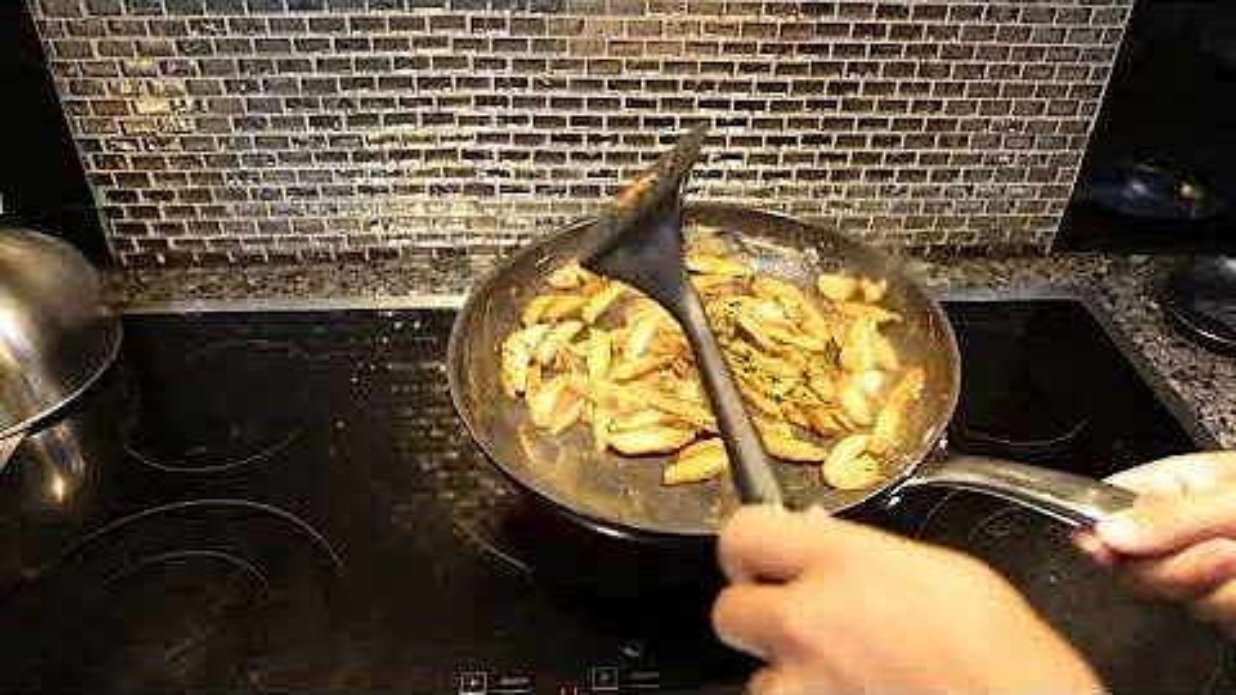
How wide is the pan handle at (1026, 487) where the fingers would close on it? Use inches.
0.8 inches or so.
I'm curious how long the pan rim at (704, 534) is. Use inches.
11.5 inches.
